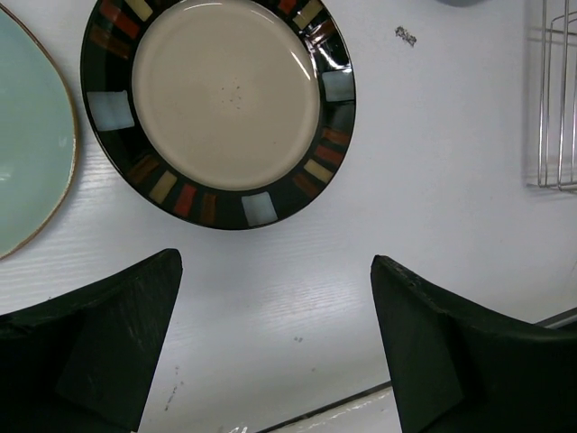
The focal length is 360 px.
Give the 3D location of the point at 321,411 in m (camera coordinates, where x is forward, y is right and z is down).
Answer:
(0.375, 0.035, 0.204)

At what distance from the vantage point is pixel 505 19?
1.416 ft

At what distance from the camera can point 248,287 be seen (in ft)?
1.072

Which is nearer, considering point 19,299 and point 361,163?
point 19,299

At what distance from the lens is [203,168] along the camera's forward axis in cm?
29.1

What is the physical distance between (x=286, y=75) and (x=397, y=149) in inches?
5.81

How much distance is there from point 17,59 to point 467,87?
43.6 cm

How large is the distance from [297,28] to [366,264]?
0.239 m

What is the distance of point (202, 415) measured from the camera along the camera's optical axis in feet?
1.051

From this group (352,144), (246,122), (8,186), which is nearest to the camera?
(8,186)

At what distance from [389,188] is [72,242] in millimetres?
301

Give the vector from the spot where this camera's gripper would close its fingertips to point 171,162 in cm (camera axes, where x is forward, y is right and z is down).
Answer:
(13.0, -8.6, -6.2)

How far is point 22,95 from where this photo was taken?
234 mm

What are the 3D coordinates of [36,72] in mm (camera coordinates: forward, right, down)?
(233, -168, -98)

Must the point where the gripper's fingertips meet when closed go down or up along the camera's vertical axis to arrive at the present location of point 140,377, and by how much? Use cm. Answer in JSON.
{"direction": "down", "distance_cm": 3.3}

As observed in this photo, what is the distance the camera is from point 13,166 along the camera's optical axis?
0.237 m

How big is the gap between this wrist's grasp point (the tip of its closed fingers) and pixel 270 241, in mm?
182

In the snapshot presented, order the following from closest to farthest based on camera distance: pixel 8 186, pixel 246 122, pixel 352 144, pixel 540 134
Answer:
pixel 8 186 → pixel 246 122 → pixel 352 144 → pixel 540 134

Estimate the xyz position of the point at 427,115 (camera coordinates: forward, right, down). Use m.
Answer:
(0.395, 0.156, -0.118)

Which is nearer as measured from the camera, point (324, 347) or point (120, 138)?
point (120, 138)

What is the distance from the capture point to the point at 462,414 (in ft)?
0.242

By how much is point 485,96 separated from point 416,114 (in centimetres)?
11.3

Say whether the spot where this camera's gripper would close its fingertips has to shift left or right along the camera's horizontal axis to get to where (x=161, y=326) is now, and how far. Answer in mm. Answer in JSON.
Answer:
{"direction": "left", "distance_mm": 40}

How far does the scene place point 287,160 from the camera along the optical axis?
32.0 cm

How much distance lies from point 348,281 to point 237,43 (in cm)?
24.9

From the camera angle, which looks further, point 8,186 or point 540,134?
point 540,134

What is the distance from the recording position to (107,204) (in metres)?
0.272
